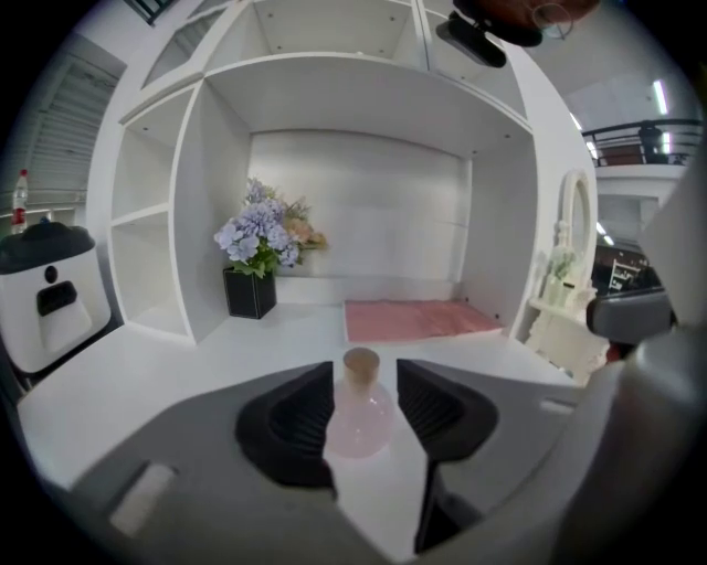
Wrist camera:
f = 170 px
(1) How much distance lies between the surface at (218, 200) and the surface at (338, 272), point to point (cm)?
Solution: roughly 34.4 centimetres
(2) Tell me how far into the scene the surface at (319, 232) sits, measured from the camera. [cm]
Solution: roughly 43.3 centimetres
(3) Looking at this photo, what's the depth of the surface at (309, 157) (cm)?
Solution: roughly 37.6 centimetres
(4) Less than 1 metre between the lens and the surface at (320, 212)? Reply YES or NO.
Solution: YES
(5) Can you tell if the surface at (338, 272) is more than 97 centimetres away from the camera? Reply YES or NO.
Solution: NO
